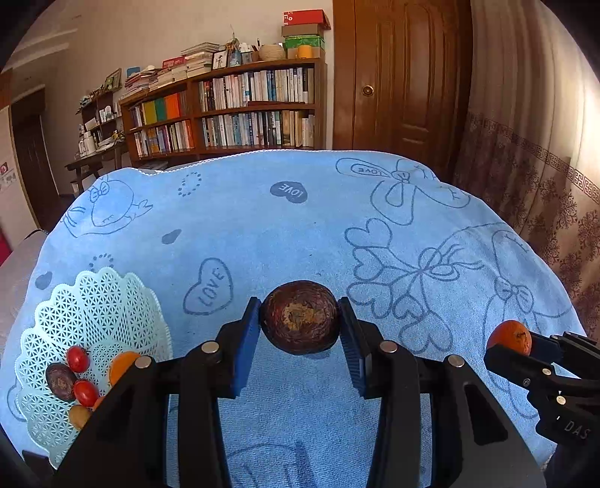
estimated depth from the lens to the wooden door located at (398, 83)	100.9 centimeters
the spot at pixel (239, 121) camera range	124.3 centimeters
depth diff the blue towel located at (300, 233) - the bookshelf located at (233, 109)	-86.7 centimeters
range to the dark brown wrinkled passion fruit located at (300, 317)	10.7 centimeters
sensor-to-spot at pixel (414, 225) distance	32.6 centimeters
